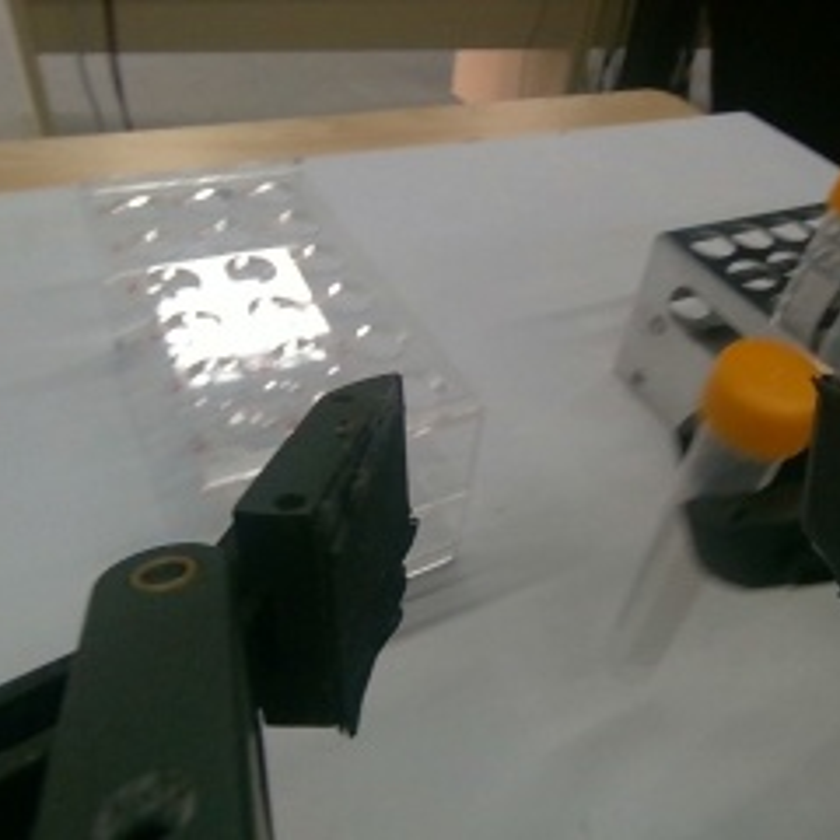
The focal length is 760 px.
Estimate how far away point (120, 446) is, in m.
0.274
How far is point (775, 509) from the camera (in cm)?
13.5
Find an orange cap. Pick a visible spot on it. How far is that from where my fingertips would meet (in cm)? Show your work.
Where the fingertips would meet: pixel (601, 463), depth ≈ 11.2 cm
Orange cap: pixel (761, 379), depth ≈ 12.7 cm
Ahead = object depth - fingertip depth = 12.7 - 11.2 = 1.5 cm
Right of the fingertips ≈ 2.8 cm
Down from the fingertips ≈ -1.3 cm
Straight-line distance = √(ahead² + right² + down²) = √(1.5² + 2.8² + (-1.3)²) = 3.4 cm
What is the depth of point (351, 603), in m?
0.077
